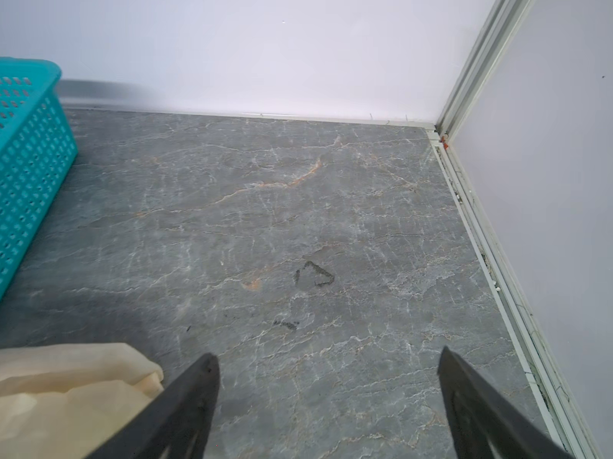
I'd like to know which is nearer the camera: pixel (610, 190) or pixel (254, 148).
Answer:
pixel (610, 190)
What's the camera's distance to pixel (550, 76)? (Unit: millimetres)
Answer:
301 millimeters
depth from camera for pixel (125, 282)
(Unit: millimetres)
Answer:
317 millimeters
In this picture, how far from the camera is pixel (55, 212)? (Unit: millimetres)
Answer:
360 millimeters
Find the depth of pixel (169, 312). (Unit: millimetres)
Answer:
301 millimeters
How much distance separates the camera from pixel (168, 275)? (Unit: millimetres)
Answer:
322 millimeters
